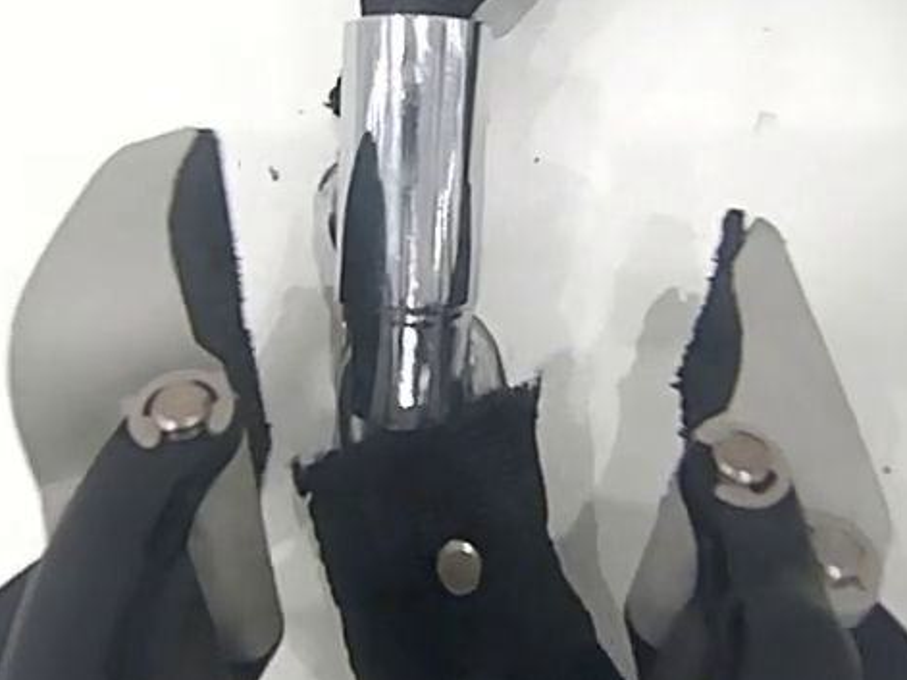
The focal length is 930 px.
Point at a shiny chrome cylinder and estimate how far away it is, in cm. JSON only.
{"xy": [401, 103], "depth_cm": 11.3}
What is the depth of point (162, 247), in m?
0.087
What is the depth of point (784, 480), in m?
0.085
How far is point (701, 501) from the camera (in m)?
0.084
